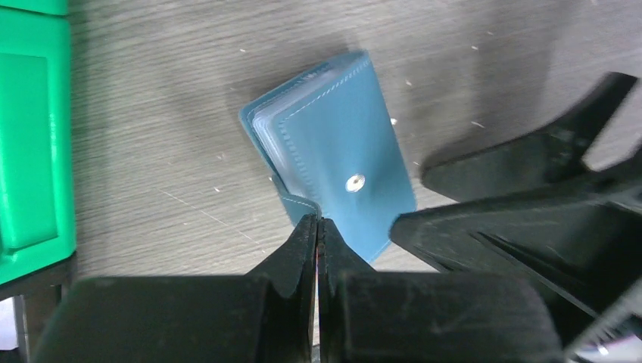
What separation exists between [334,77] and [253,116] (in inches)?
1.62

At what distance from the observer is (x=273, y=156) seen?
0.146m

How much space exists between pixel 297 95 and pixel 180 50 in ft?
0.237

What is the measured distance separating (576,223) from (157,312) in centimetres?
13.5

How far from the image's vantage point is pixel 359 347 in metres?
0.030

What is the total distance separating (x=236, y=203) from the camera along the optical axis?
21.4 cm

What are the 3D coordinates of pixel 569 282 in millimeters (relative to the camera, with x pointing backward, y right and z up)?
(-121, 93, -37)

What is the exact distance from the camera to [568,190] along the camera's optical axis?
114 millimetres

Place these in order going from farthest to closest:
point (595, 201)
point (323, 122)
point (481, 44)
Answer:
point (481, 44), point (323, 122), point (595, 201)

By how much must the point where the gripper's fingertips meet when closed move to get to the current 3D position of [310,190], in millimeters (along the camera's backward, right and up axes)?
(-5, -2, 15)

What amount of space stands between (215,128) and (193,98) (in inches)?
0.79

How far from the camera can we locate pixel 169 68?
17.1 centimetres

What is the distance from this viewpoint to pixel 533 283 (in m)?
0.123

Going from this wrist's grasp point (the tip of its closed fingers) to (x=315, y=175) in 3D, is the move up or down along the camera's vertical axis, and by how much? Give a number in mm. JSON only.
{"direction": "up", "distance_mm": 22}

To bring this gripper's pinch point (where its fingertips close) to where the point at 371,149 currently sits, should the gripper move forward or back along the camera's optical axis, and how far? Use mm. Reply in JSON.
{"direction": "forward", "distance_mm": 21}

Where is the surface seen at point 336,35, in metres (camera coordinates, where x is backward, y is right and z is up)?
(-0.179, 0.009, 0.082)

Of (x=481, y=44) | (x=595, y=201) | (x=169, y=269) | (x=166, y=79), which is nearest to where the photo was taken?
(x=595, y=201)

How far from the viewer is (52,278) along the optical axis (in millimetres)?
172

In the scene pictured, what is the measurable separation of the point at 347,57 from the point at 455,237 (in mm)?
105

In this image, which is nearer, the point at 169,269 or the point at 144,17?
the point at 144,17

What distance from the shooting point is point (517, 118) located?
8.82 inches

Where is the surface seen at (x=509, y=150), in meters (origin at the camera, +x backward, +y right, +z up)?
(-0.195, 0.113, 0.020)

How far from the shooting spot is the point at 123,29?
0.159 metres

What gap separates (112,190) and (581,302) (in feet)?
0.772

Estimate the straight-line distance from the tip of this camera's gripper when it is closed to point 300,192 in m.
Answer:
0.016

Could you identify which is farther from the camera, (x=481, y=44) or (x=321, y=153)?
(x=481, y=44)
